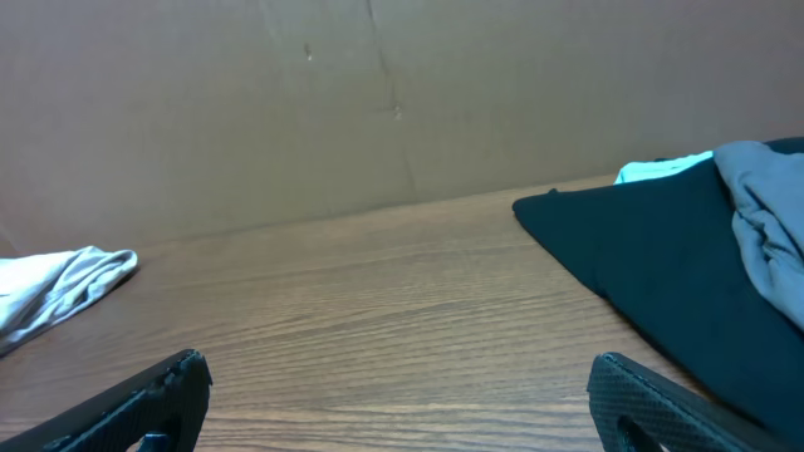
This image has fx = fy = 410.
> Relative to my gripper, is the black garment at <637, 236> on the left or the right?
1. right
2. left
1
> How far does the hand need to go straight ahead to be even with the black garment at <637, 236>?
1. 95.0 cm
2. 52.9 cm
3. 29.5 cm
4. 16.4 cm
3
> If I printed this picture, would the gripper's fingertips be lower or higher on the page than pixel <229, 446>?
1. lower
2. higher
2
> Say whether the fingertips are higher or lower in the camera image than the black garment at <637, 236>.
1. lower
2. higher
1
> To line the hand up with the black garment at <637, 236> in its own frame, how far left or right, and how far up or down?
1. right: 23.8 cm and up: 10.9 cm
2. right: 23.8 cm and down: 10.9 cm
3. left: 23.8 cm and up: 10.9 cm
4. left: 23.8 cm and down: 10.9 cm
2
